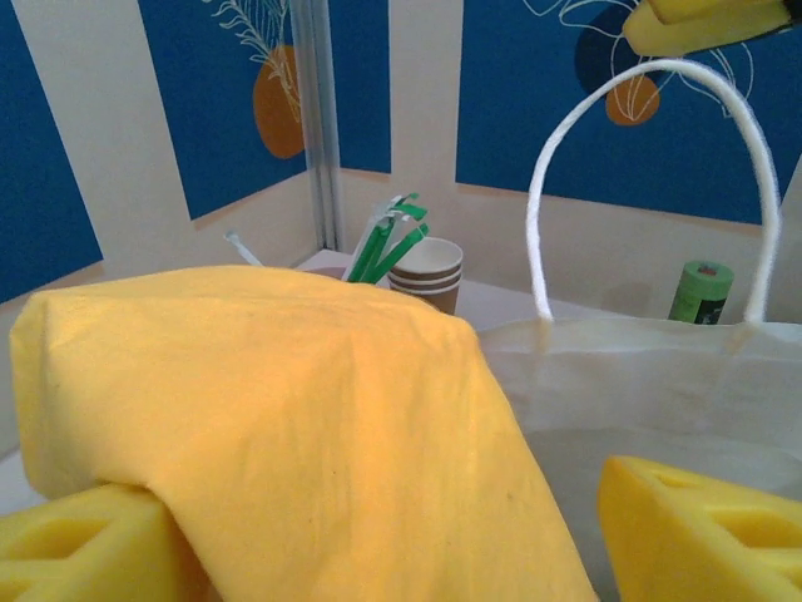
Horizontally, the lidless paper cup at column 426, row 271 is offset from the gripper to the right.
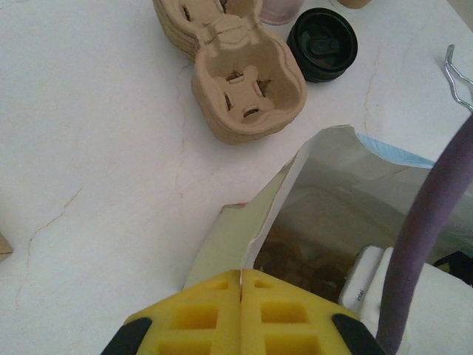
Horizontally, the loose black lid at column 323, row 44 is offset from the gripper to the right.
